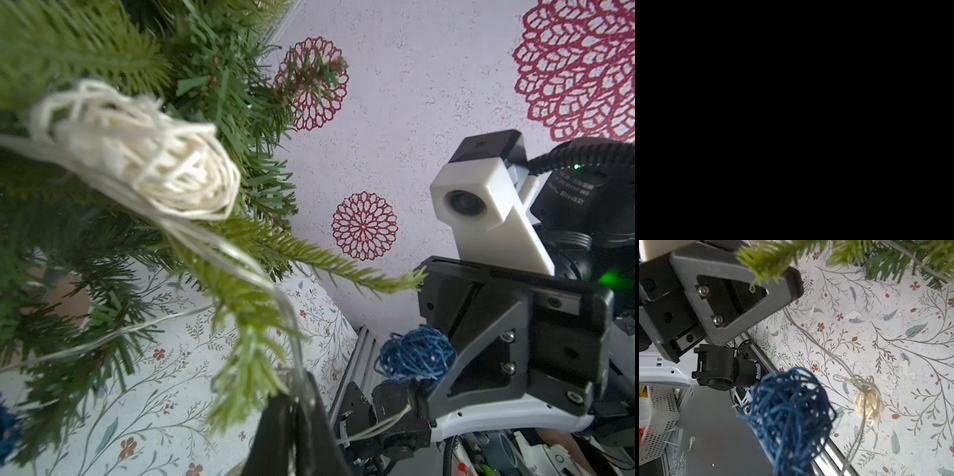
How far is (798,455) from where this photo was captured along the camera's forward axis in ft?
0.297

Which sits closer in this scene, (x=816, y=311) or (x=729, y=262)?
(x=729, y=262)

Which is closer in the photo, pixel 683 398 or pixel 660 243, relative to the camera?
pixel 660 243

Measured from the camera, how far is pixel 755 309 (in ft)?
0.440

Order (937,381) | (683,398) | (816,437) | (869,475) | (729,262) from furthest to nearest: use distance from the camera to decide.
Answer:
1. (683,398)
2. (869,475)
3. (937,381)
4. (729,262)
5. (816,437)

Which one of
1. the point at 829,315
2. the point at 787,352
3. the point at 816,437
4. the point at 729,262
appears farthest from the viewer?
the point at 787,352

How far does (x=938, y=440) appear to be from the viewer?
0.956 feet

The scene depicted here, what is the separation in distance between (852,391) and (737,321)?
0.285 meters

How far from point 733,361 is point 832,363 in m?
0.220

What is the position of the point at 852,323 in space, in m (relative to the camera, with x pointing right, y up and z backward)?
(0.103, 0.060, -0.405)

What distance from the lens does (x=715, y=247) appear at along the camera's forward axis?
4.91 inches

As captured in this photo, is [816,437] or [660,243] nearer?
[816,437]

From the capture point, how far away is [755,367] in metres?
0.546

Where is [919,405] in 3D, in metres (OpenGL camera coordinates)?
(0.168, -0.060, -0.312)

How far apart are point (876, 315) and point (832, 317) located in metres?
0.088

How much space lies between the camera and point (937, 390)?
300 millimetres

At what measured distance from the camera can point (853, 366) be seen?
0.389 meters

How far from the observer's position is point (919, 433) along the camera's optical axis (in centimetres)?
30.7

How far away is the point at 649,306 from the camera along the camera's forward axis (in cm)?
12.5

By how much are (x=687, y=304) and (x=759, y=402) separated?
3.15 inches

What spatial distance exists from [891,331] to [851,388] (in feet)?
0.357

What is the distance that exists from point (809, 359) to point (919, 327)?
0.208 metres

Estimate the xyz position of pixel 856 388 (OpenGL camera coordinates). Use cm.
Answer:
(10.0, -4.5, -37.5)
